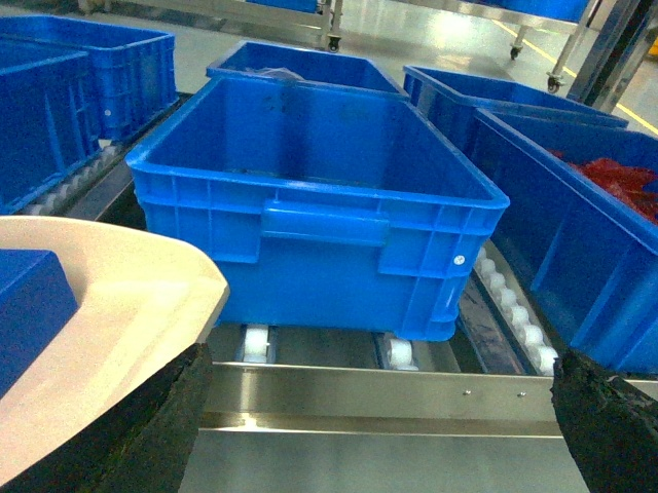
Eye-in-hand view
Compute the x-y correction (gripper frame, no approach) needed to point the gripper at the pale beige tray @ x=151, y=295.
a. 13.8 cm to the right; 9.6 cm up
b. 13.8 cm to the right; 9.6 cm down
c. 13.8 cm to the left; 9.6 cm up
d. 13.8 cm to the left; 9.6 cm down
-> d
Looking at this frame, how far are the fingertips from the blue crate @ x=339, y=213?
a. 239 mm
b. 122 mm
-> a
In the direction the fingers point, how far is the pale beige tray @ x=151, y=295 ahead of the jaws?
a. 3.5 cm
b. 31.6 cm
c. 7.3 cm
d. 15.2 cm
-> d
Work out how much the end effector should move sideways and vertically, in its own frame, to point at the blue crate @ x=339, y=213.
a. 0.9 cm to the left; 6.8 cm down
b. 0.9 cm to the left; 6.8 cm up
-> a
